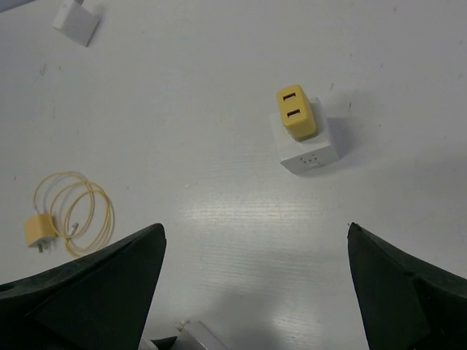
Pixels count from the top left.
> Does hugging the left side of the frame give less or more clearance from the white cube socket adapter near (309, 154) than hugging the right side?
more
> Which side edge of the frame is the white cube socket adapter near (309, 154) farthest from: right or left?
left
